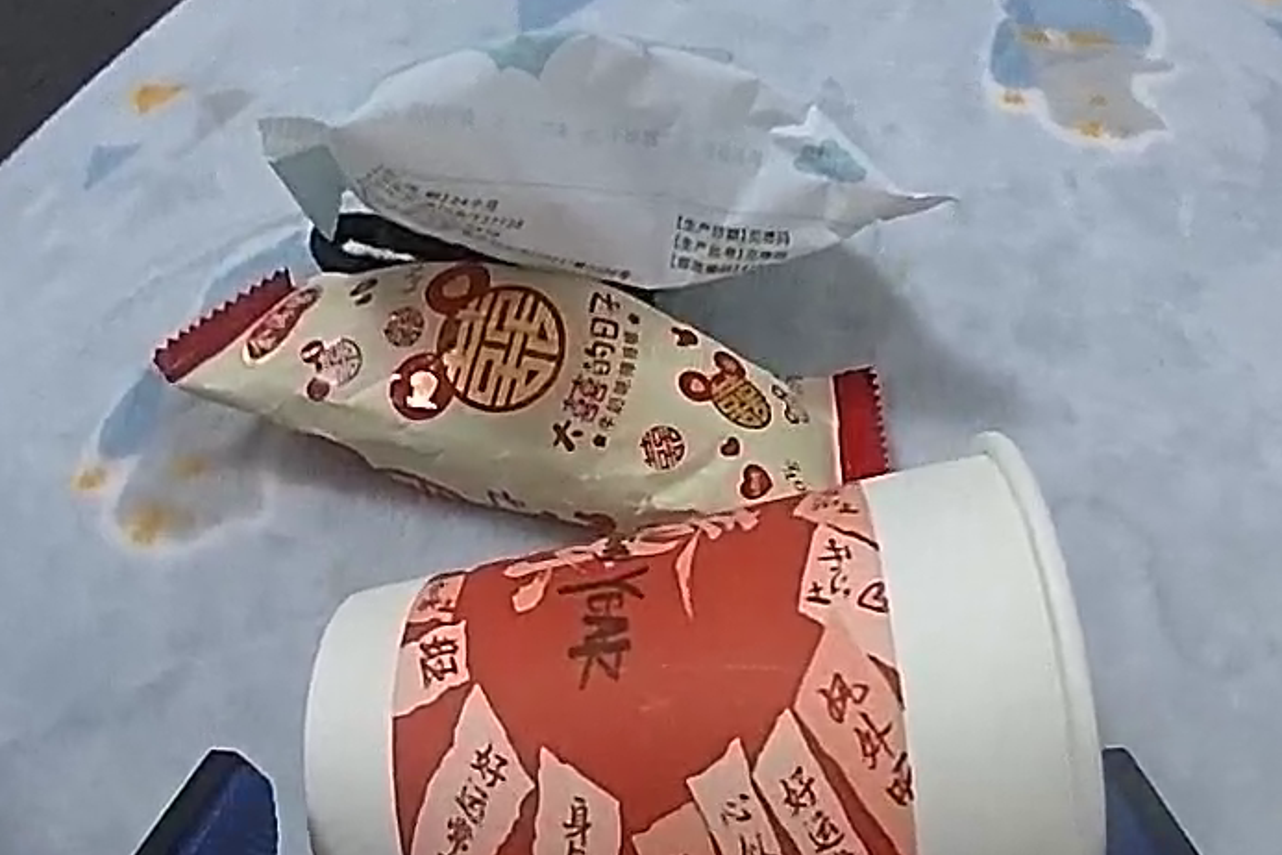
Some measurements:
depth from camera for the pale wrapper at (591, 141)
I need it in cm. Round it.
17 centimetres
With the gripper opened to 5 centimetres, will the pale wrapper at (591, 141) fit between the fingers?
yes
